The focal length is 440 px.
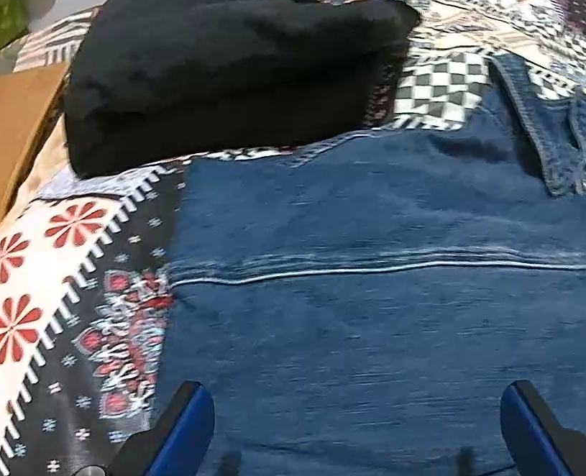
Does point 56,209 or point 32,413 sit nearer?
point 32,413

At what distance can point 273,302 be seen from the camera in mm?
201

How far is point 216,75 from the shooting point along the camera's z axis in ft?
0.850

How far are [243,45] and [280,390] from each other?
0.644 feet

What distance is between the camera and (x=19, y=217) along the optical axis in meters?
0.260

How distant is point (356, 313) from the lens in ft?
0.631

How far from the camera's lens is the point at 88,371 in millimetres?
191

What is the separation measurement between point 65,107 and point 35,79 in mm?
456

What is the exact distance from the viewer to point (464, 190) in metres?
0.250

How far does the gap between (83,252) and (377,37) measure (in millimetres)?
227

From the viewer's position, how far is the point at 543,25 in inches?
18.91

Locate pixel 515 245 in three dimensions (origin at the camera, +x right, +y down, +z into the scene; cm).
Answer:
(12.1, 0.3, 21.9)

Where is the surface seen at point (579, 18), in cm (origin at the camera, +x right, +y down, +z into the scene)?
(42.0, -35.3, 51.0)

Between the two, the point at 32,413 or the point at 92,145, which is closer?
the point at 32,413

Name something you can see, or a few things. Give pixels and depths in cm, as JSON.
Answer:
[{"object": "bed", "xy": [18, 312], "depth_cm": 20.4}]

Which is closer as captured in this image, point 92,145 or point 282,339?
point 282,339

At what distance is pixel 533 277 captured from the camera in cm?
20.2

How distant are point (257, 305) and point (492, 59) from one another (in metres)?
0.233
